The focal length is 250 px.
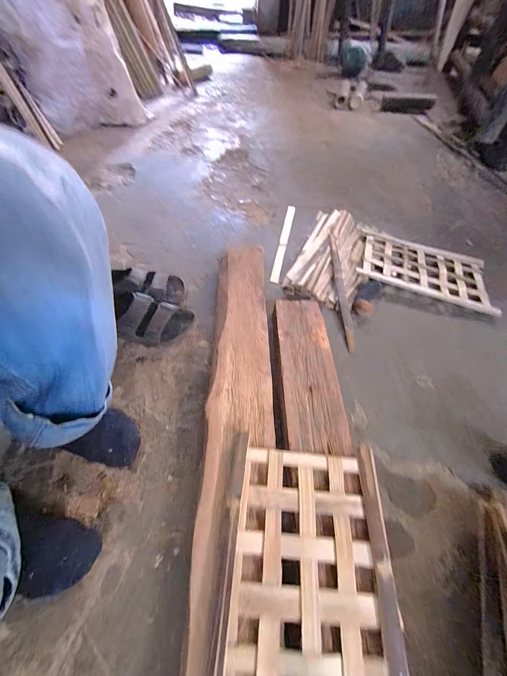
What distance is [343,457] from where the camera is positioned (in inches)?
16.31

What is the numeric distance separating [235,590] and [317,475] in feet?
0.59

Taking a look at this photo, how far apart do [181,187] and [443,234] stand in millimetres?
1001

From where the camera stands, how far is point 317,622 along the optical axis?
306mm

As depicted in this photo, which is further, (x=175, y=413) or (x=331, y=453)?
(x=175, y=413)

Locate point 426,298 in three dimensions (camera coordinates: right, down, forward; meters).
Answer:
(0.453, -0.104, 0.659)

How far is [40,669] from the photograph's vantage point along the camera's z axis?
0.32 m

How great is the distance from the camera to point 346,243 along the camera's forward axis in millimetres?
764

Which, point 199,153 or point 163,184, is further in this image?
point 199,153

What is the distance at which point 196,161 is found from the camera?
1094 millimetres

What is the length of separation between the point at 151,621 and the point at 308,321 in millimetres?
545

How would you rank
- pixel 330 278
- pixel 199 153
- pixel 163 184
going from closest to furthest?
pixel 330 278 → pixel 163 184 → pixel 199 153

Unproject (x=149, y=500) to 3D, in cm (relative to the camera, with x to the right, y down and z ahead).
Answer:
(-17.1, 26.7, 41.2)

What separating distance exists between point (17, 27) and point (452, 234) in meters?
1.85

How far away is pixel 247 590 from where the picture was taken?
0.32 meters

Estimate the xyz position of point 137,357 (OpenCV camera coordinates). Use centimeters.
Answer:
(-26.0, 4.4, 56.0)

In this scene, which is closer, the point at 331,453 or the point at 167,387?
the point at 331,453

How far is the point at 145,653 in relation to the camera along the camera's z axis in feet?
1.06

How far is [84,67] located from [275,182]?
94.7 centimetres

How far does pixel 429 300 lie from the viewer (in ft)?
2.15

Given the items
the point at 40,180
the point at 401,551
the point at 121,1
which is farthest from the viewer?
the point at 121,1

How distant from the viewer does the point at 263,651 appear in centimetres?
29.0

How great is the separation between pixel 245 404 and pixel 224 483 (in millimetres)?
128
